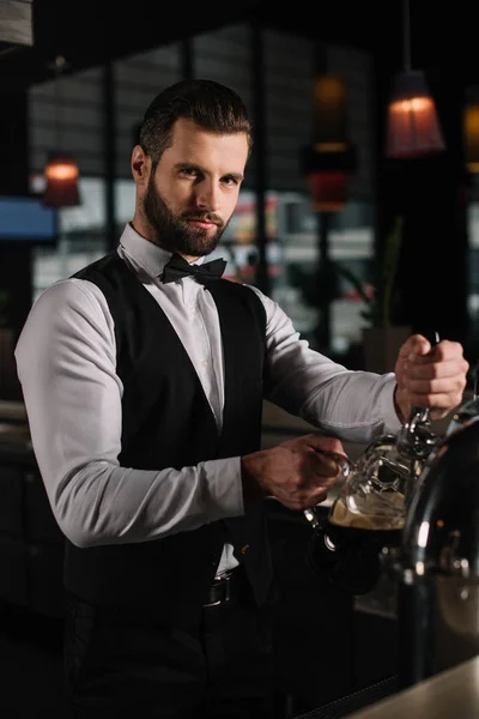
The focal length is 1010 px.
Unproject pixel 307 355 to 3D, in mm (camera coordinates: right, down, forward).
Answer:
(127, -8, 1889)

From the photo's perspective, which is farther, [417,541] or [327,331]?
[327,331]

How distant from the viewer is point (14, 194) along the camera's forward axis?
1009 cm

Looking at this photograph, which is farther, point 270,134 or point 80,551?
point 270,134

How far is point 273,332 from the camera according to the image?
1.92 meters

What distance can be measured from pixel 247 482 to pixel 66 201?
7.20m

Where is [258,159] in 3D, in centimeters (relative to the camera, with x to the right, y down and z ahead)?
(20, -212, 1073)

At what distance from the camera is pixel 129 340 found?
1630 mm

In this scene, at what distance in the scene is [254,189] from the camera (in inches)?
428

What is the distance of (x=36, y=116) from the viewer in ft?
35.2

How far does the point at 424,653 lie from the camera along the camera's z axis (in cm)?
97

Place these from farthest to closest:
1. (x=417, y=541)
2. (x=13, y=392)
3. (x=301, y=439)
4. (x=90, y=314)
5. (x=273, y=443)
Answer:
(x=13, y=392) > (x=273, y=443) > (x=90, y=314) > (x=301, y=439) > (x=417, y=541)

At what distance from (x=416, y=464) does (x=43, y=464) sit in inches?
24.0

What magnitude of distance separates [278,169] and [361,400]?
382 inches

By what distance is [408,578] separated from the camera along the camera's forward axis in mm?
908

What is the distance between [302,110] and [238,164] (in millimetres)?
9996

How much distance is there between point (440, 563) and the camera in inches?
35.2

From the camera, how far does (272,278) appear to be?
1095cm

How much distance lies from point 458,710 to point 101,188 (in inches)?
376

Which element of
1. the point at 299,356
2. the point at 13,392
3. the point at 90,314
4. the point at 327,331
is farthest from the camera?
the point at 327,331

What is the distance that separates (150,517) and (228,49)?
986 cm

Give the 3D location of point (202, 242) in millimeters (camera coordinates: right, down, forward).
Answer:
(-59, -190, 1645)
